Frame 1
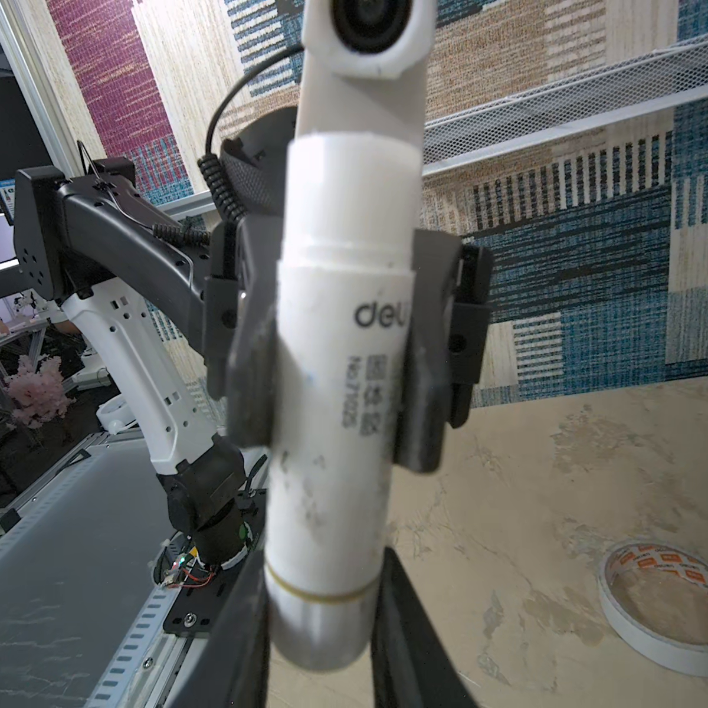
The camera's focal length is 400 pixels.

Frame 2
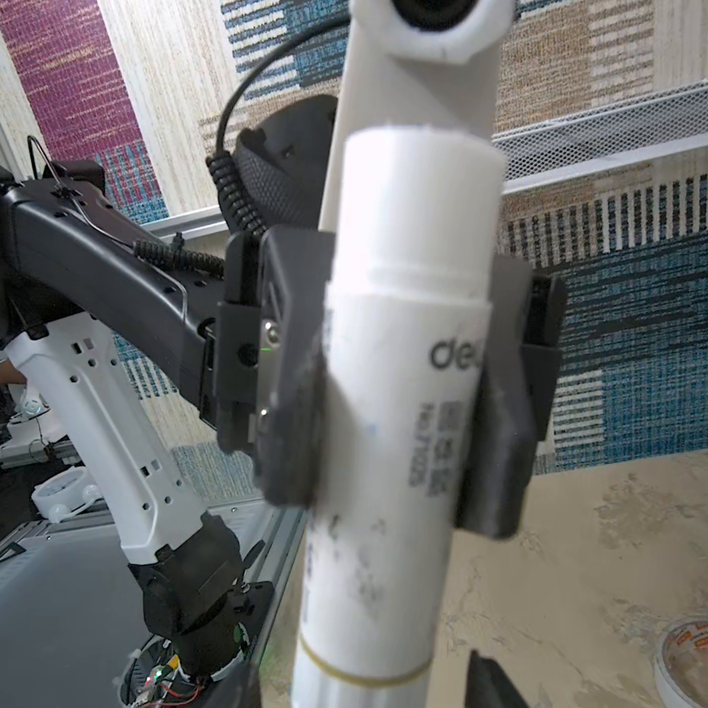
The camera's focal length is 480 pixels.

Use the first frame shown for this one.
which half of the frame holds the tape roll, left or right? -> Right
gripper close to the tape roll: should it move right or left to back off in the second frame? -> Left
